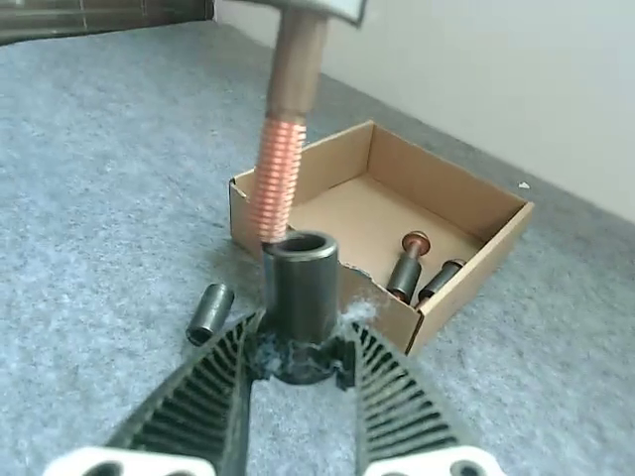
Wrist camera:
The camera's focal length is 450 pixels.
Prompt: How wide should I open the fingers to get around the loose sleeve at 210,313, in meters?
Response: 0.017 m

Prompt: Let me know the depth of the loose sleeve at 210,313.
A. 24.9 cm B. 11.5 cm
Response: A

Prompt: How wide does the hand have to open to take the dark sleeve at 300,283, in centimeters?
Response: 1.7 cm

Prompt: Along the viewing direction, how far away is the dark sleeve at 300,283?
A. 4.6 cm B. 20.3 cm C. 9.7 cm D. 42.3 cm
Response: C

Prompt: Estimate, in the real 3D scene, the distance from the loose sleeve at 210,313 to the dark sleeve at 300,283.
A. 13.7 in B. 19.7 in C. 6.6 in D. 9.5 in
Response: C

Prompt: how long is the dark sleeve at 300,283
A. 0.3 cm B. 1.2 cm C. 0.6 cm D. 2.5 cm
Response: D

